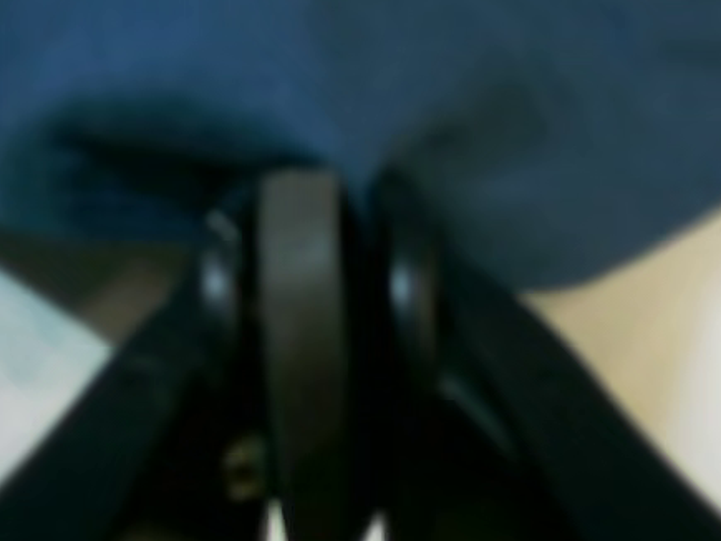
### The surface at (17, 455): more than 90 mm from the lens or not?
Yes.

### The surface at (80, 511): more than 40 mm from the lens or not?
Yes.

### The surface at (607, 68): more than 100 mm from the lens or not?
Yes.

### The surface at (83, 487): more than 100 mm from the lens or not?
No.

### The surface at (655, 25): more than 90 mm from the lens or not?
Yes.

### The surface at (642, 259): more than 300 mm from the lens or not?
No.

